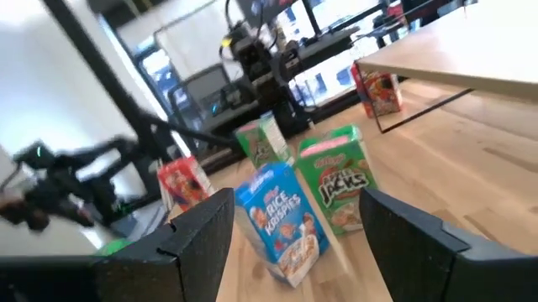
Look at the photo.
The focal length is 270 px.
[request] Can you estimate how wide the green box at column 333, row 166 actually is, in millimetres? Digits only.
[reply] 70
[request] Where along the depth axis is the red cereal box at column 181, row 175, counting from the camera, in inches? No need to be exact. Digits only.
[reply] 22
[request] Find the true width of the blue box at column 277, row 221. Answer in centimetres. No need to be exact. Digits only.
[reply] 8
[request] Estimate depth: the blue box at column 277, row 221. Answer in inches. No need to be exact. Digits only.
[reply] 11
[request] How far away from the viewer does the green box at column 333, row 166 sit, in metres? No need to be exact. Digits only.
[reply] 0.30
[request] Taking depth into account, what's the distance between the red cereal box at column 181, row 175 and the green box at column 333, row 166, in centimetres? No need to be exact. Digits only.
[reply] 36
